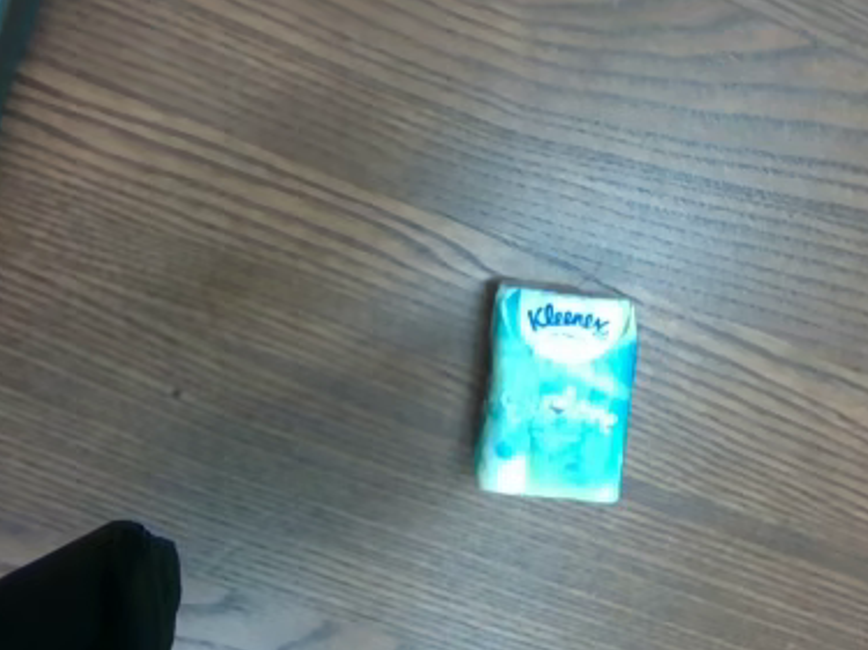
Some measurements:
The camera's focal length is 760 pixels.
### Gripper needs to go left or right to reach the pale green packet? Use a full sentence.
To line up with the pale green packet, the gripper must shift right.

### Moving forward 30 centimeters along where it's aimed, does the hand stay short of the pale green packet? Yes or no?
no

